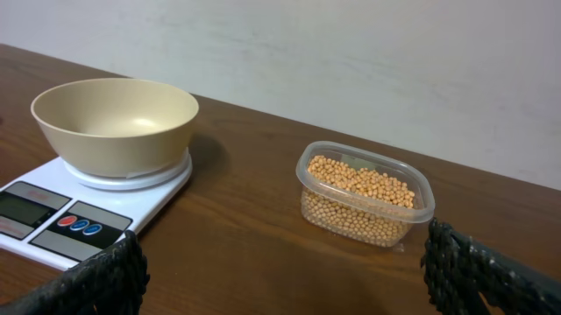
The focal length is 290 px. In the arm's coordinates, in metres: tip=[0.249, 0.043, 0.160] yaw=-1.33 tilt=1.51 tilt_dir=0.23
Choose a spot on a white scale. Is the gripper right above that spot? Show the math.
White scale: pixel (53, 222)
Going straight down, the gripper lands: below the image
Error right in the image ~ -0.196 m
Error up in the image ~ 0.139 m
Image right, in the arm's axes = (cos(yaw), sin(yaw)) = (cos(-1.33), sin(-1.33)) = (0.238, -0.971)
Image up, in the arm's axes = (-sin(yaw), cos(yaw)) = (0.971, 0.238)
Move = error right * image right + error up * image up = -0.196 * (0.238, -0.971) + 0.139 * (0.971, 0.238) = (0.088, 0.223) m
Goal = tip + move = (0.249, 0.043) + (0.088, 0.223) = (0.337, 0.266) m
Distance to move = sqrt(0.088**2 + 0.223**2) = 0.240 m
Lined up (within 0.02 m)? 0.240 >= 0.02, so no
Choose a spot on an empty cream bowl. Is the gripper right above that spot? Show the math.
Empty cream bowl: pixel (116, 122)
Going straight down, the gripper lands: below the image
Error right in the image ~ -0.211 m
Error up in the image ~ 0.296 m
Image right, in the arm's axes = (cos(yaw), sin(yaw)) = (cos(-1.33), sin(-1.33)) = (0.238, -0.971)
Image up, in the arm's axes = (-sin(yaw), cos(yaw)) = (0.971, 0.238)
Move = error right * image right + error up * image up = -0.211 * (0.238, -0.971) + 0.296 * (0.971, 0.238) = (0.237, 0.275) m
Goal = tip + move = (0.249, 0.043) + (0.237, 0.275) = (0.486, 0.318) m
Distance to move = sqrt(0.237**2 + 0.275**2) = 0.363 m
Lined up (within 0.02 m)? 0.363 >= 0.02, so no
